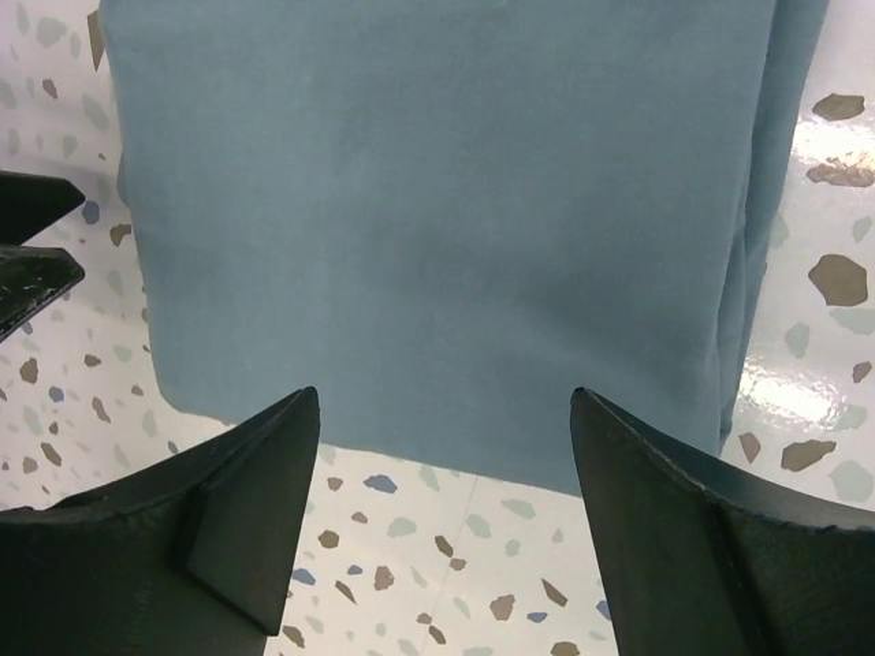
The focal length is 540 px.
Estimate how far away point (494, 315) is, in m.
0.209
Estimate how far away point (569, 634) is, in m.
0.281
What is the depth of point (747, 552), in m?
0.061
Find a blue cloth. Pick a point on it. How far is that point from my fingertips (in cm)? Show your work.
Where the fingertips would meet: at (443, 401), depth ≈ 14.9 cm
Blue cloth: at (447, 215), depth ≈ 20.5 cm
Forward = object depth − fingertip depth = 20.5 − 14.9 = 5.6 cm
Right of the fingertips ≈ 0.1 cm
Down from the fingertips ≈ -6.4 cm
Straight-line distance = √(forward² + right² + down²) = √(5.6² + 0.1² + (-6.4)²) = 8.5 cm
